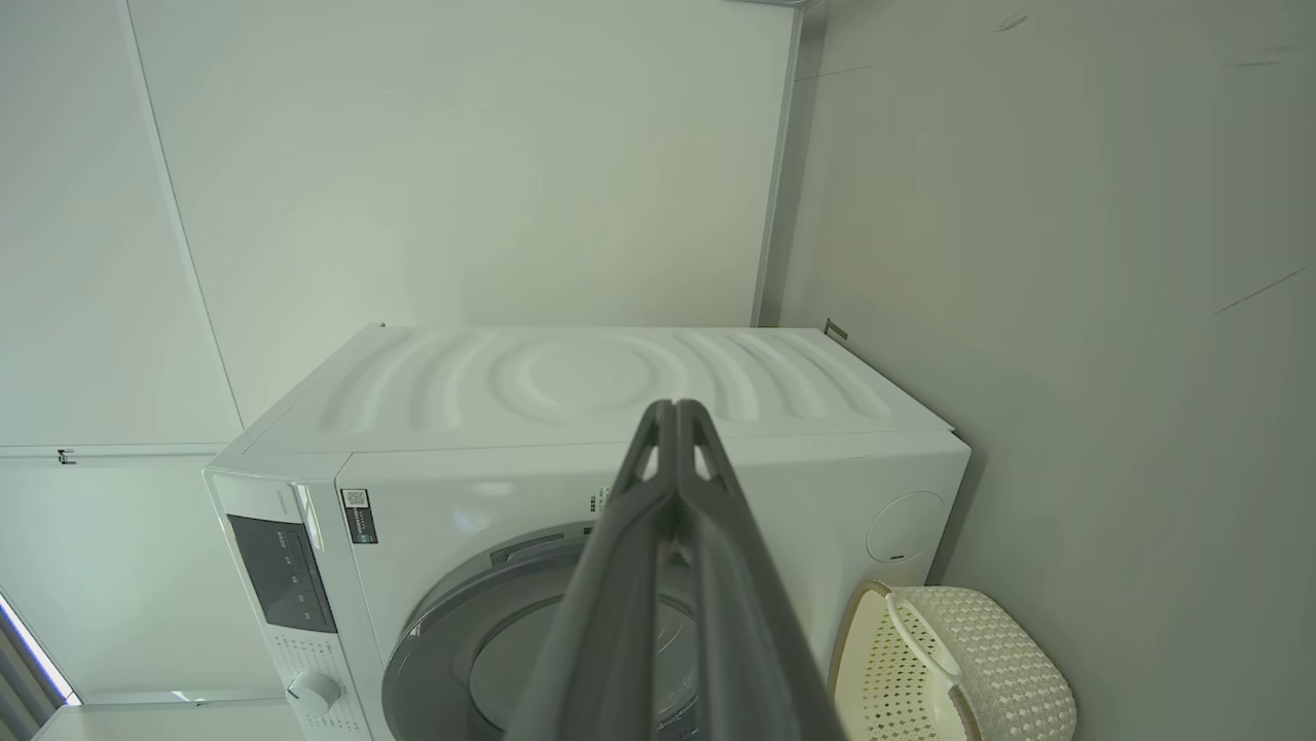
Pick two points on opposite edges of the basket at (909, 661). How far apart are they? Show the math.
Physical span ≈ 22.4 cm
Edge pixels: (833, 661), (1050, 661)
Apparent span = 1050 - 833 = 217 px
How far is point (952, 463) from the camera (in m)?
0.577
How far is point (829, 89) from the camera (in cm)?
96.2
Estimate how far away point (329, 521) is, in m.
0.539
